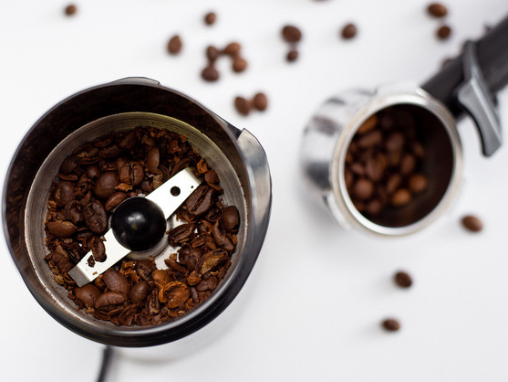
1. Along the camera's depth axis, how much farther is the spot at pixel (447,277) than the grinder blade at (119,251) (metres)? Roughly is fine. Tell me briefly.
0.05m, approximately.
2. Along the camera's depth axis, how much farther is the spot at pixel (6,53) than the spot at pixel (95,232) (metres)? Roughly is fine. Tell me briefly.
0.06m, approximately.
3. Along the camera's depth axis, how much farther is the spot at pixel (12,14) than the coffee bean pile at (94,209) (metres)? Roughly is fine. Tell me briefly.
0.06m, approximately.
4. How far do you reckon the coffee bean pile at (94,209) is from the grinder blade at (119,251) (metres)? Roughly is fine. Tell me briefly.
Roughly 0.02m.
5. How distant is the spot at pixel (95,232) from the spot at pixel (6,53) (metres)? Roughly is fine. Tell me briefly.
Around 0.10m, point to point.
